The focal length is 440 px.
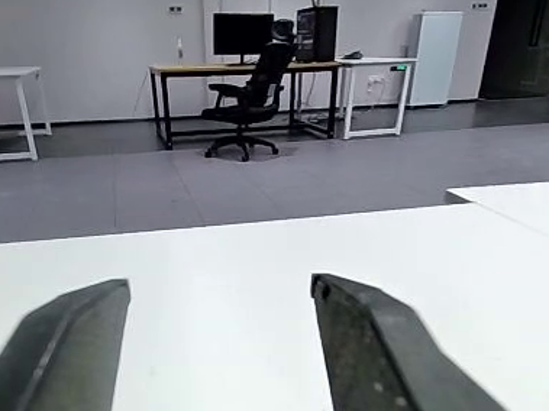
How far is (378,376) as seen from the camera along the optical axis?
6.6cm

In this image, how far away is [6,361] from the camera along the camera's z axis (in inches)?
2.34

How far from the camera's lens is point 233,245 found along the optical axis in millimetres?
385

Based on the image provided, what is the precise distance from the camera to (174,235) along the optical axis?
0.40 meters

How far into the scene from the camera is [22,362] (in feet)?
0.19

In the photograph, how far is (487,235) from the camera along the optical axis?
1.344 feet

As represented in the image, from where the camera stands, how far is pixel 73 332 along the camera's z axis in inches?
2.65

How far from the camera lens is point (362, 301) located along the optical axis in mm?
76
